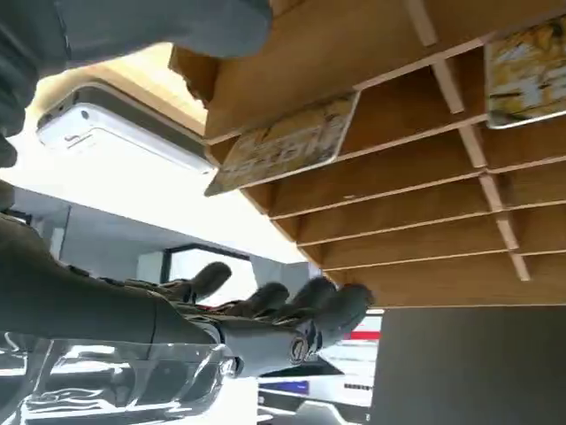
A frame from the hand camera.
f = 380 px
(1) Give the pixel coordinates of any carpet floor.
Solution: can't see any carpet floor
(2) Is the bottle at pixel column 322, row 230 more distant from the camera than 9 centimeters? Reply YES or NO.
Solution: not in this picture
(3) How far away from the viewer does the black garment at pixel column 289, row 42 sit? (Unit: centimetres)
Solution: not found
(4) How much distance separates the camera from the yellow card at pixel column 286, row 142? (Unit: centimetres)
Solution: 12.8 centimeters
